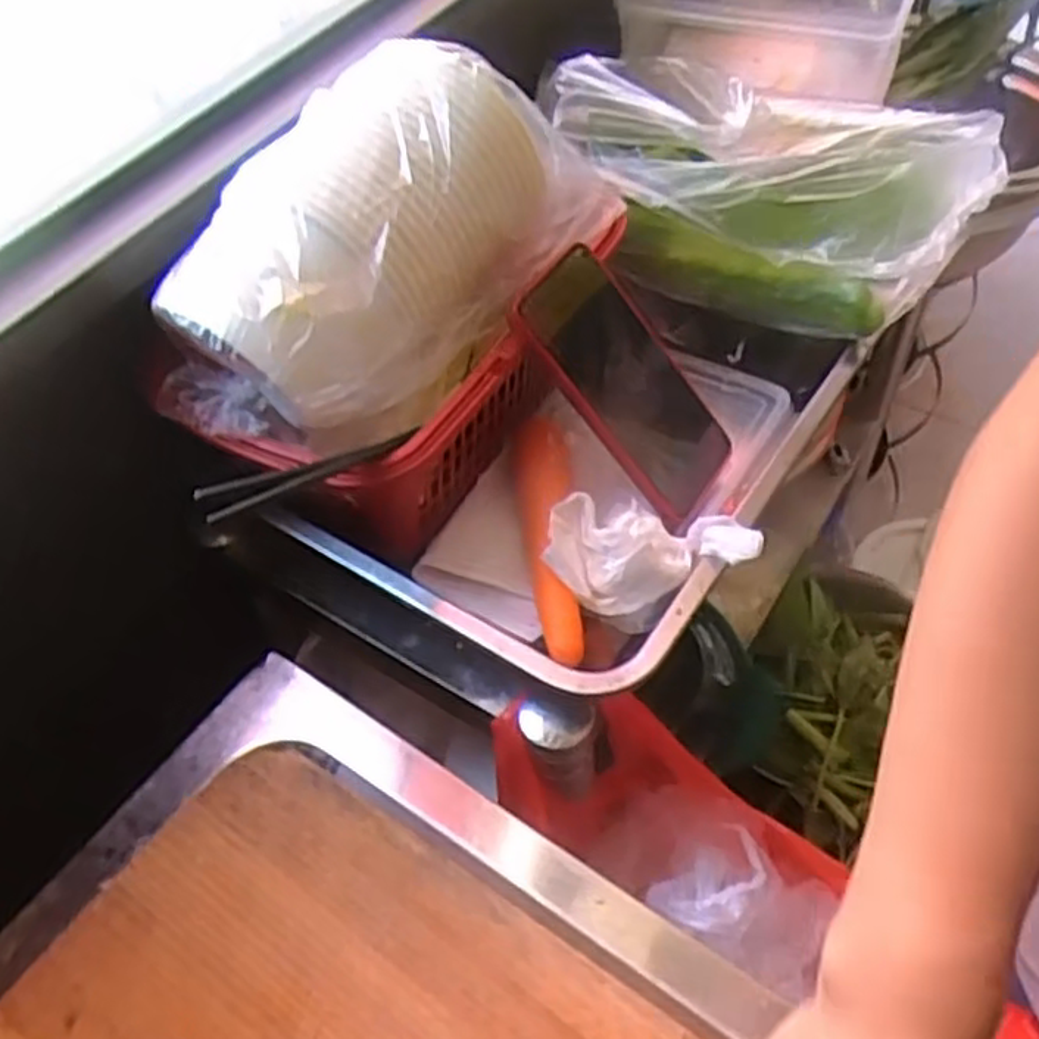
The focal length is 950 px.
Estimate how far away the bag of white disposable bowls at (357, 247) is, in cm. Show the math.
Edge pixels: (510, 79), (236, 371)
Real size ≈ 22.7 cm
Size in pixels = √((510 - 236)² + (371 - 79)²) = 400 px
Distance from the camera = focal length · real size / size in pixels = 950 · 22.7 / 400 = 53.9 cm
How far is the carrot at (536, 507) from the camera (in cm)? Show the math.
Edge pixels: (538, 414), (558, 663)
Real size ≈ 14.1 cm
Size in pixels = √((558 - 538)² + (663 - 414)²) = 250 px
Distance from the camera = focal length · real size / size in pixels = 950 · 14.1 / 250 = 53.6 cm
